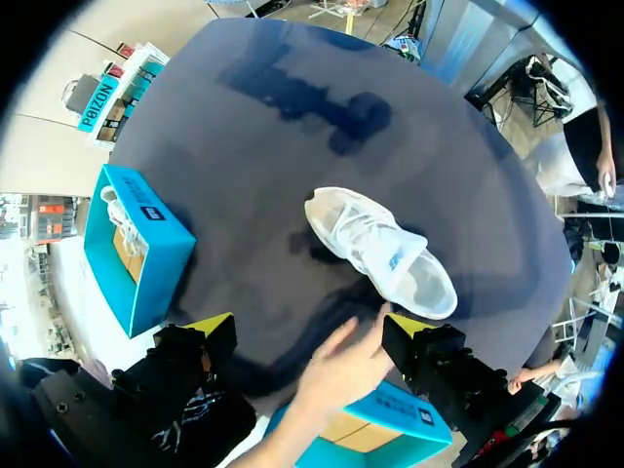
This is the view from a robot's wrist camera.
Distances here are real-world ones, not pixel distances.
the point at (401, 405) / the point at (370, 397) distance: 3.9 inches
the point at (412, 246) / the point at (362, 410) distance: 11.0 inches
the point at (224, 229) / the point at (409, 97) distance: 19.0 inches
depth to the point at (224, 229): 15.8 inches
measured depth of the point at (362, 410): 9.5 inches
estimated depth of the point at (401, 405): 11.6 inches
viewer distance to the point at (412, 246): 7.6 inches
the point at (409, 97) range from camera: 12.7 inches
